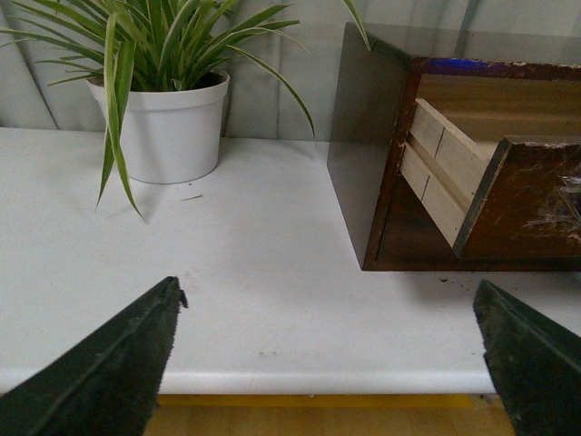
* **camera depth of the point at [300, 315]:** 0.33 m
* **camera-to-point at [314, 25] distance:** 0.55 m
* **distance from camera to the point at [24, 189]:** 0.48 m
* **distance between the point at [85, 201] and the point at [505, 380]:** 0.50 m
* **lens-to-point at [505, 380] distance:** 0.09 m
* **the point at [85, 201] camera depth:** 0.47 m
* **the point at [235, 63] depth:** 0.58 m
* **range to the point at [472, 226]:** 0.22 m
